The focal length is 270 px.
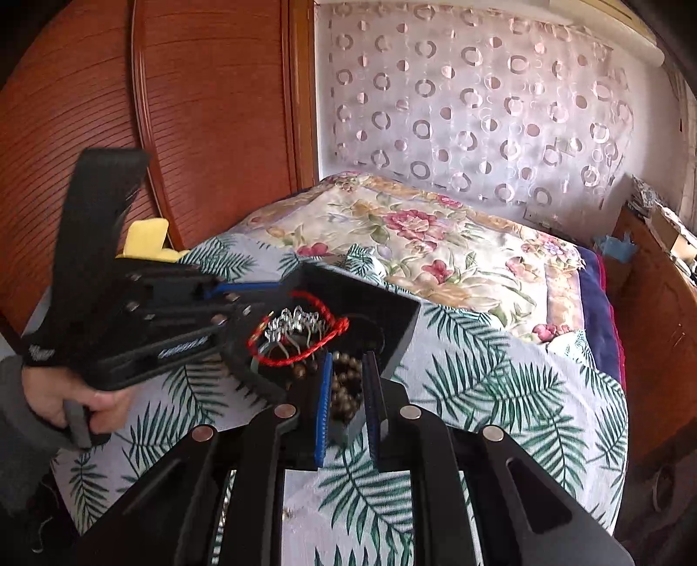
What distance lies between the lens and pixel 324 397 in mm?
88

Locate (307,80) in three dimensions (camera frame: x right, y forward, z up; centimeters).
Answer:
(-31.0, 159.6, 167.7)

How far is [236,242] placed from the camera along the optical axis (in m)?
0.42

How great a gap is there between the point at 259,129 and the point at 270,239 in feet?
1.82

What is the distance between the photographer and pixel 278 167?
1158mm

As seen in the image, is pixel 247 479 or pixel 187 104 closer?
pixel 247 479

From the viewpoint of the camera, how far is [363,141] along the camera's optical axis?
74.37 inches

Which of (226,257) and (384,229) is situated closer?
(226,257)

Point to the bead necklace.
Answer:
(343,387)

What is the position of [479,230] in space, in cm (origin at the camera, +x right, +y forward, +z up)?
(56.1, 102.1, 26.7)

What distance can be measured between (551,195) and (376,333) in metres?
1.92

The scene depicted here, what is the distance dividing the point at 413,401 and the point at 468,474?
0.16 m

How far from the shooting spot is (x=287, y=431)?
73 millimetres

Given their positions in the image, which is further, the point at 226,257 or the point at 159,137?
the point at 159,137

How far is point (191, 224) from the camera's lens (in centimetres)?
86.2

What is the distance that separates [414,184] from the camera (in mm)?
1923

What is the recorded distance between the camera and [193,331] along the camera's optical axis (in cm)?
11.2

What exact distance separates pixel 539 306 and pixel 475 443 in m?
0.83
